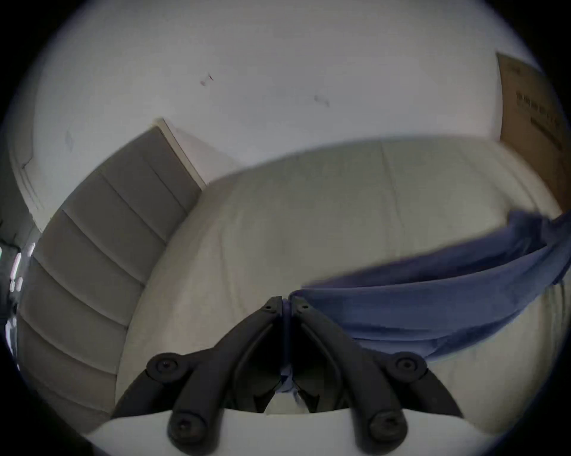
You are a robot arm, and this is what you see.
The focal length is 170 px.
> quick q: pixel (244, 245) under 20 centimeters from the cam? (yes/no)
No.
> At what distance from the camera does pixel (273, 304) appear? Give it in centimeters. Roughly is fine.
10 centimeters or so.
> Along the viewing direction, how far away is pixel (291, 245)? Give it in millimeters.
It's roughly 288 millimeters from the lens.
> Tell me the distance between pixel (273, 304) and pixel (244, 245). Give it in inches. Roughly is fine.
Roughly 10 inches.
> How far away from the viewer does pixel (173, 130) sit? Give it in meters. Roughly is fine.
It's about 0.51 meters away.
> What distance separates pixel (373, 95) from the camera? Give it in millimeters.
Estimated at 373 millimeters.
